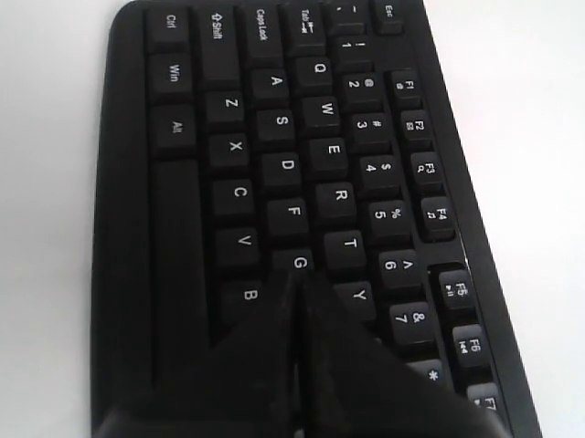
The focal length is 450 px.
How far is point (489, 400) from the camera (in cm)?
15.0
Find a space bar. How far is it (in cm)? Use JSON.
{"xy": [181, 328], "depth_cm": 14.8}
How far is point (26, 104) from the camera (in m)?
0.186
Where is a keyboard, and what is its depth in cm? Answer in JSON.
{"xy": [279, 136], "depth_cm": 17.5}
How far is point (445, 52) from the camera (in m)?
0.225
